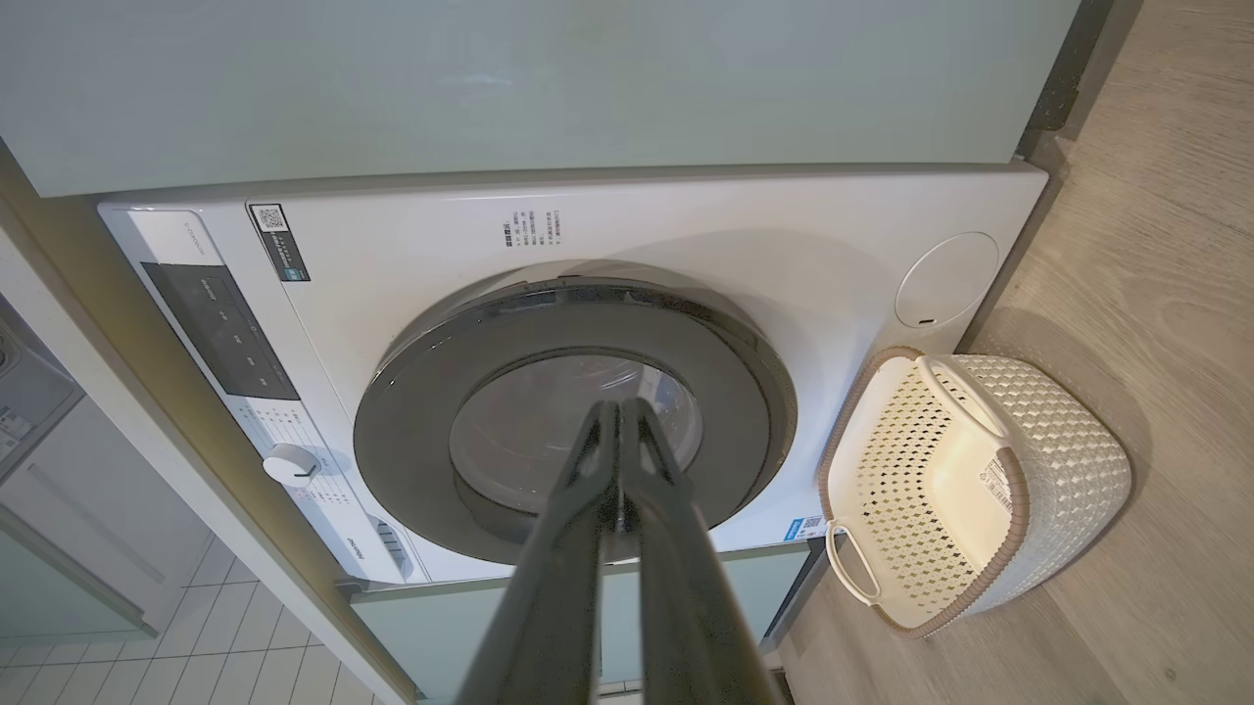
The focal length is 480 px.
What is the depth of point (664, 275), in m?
0.414
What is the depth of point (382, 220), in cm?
34.3
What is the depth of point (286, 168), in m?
0.311
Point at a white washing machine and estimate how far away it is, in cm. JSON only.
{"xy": [411, 316], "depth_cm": 39.9}
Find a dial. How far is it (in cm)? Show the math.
Location: (289, 463)
Opposite edges: (269, 452), (311, 477)
Apparent span = √((311 − 269)² + (477 − 452)²) = 49 px
Actual span ≈ 4.8 cm
Distance from the camera = focal length × actual span ÷ apparent span = 480 × 4.8 ÷ 49 = 47.0 cm
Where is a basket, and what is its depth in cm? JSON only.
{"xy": [977, 476], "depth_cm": 54.3}
